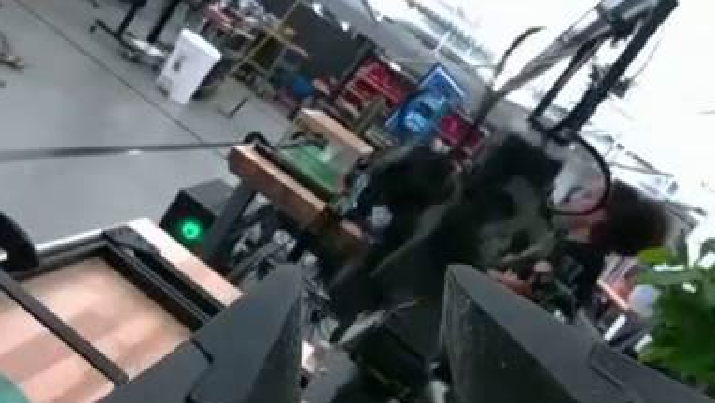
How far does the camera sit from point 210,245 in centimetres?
229.3

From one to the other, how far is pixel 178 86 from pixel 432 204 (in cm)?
543.9

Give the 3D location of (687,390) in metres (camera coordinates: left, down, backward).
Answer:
(-0.035, 0.020, -0.066)

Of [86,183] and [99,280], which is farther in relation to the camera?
[86,183]

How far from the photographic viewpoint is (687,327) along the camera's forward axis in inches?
20.83

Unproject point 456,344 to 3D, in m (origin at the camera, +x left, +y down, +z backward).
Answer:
(-0.015, 0.022, -0.097)

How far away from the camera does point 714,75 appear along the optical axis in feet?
15.694

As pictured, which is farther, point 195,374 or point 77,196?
point 77,196

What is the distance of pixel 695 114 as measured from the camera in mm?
4892

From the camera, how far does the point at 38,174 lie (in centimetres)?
292.7

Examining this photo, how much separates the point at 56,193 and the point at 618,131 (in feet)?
13.830

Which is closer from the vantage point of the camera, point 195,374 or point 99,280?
point 195,374

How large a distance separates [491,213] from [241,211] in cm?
184.5

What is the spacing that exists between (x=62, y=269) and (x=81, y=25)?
5.628 m

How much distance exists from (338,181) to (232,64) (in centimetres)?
382.3

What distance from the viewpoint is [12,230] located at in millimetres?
587

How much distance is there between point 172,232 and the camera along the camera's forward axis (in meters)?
2.421

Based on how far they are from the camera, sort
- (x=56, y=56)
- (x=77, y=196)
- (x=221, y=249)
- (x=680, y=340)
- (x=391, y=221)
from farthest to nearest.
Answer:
(x=56, y=56) → (x=77, y=196) → (x=221, y=249) → (x=680, y=340) → (x=391, y=221)

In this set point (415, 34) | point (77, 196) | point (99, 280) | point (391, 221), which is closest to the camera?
point (391, 221)

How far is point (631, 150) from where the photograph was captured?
5.016 m

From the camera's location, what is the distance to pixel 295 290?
93mm

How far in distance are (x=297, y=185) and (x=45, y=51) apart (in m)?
3.744

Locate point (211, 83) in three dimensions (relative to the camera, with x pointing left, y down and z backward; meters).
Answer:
(1.388, -1.126, -5.665)
